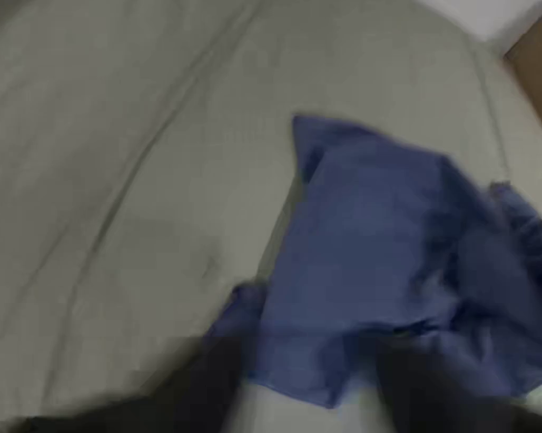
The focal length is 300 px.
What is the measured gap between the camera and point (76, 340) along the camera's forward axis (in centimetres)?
16.1

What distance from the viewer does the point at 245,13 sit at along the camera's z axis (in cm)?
33.9

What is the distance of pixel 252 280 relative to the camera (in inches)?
8.35

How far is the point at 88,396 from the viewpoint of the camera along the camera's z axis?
5.88 inches

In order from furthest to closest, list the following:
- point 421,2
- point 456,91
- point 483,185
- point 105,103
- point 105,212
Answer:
point 421,2, point 456,91, point 483,185, point 105,103, point 105,212

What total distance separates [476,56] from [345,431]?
0.839m

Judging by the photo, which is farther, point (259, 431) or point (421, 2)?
point (421, 2)

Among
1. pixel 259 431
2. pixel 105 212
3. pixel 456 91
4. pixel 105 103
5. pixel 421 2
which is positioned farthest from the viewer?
pixel 421 2

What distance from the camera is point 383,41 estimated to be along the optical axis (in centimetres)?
41.6

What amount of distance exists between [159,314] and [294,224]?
4.72 inches

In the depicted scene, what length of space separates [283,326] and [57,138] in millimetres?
235

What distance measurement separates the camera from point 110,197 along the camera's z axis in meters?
0.206

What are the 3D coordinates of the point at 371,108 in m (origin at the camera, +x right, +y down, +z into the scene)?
(0.119, -0.131, 0.329)

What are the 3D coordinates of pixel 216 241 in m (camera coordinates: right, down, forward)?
(-0.040, 0.018, 0.216)

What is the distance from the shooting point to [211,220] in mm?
222

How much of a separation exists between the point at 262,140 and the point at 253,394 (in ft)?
0.678

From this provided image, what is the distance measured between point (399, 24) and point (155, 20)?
456mm

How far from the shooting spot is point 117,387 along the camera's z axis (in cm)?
15.8

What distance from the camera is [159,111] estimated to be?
0.247 metres

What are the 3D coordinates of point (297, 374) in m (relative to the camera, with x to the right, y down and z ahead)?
(0.015, 0.109, 0.187)

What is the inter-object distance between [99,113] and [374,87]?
0.321 metres

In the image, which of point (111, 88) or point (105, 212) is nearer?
point (105, 212)

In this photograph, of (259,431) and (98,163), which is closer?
(259,431)
